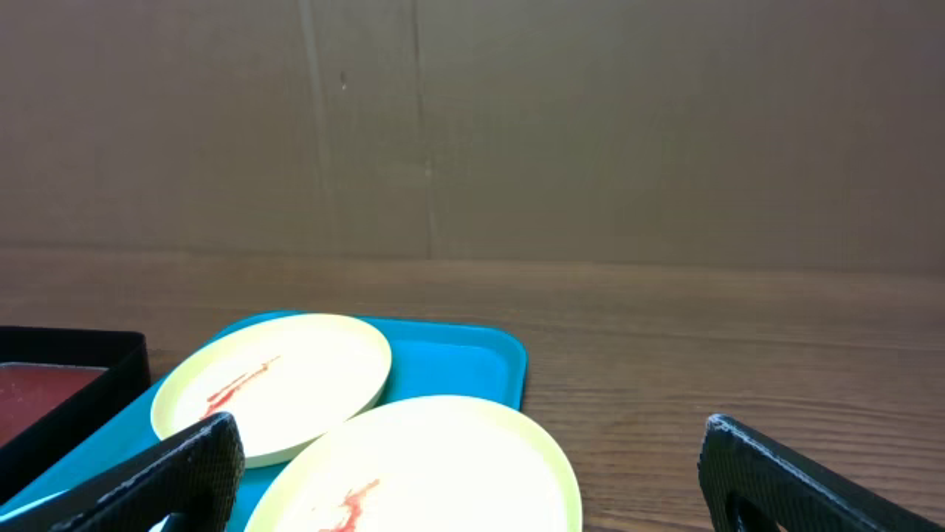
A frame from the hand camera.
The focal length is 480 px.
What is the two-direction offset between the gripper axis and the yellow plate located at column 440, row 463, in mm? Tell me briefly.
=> Move 19 mm left and 176 mm down.
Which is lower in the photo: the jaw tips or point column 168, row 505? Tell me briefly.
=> In the photo, point column 168, row 505 appears lower than the jaw tips.
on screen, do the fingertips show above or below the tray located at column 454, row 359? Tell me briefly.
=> In the picture, the fingertips are below the tray located at column 454, row 359.
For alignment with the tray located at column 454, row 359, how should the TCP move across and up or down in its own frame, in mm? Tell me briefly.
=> Shift 15 mm left and 183 mm down.
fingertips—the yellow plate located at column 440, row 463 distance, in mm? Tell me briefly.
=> Approximately 237 mm.
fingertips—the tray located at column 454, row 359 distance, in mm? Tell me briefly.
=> Approximately 336 mm.
